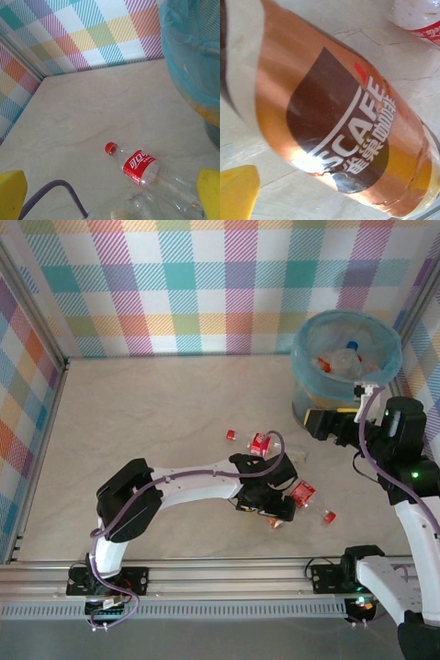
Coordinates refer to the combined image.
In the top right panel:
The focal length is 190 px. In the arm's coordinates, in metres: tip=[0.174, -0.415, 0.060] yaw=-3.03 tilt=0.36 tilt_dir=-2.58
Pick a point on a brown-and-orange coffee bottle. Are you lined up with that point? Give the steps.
Brown-and-orange coffee bottle: pixel (340, 122)
Spot straight below the gripper: (349, 175)
Error right in the picture ≈ -0.008 m
Error up in the picture ≈ 0.035 m
Picture right, in the arm's axes = (cos(yaw), sin(yaw)) = (cos(-3.03), sin(-3.03)) = (-0.994, -0.111)
Picture up, in the arm's axes = (-sin(yaw), cos(yaw)) = (0.111, -0.994)
Move = error right × picture right + error up × picture up = -0.008 × (-0.994, -0.111) + 0.035 × (0.111, -0.994) = (0.012, -0.034) m
Target = tip + move = (0.174, -0.415) + (0.012, -0.034) = (0.186, -0.449) m
Length of the move = √(0.012² + (-0.034)²) = 0.036 m
Lined up (within 0.02 m)? 0.036 ≥ 0.02, so no
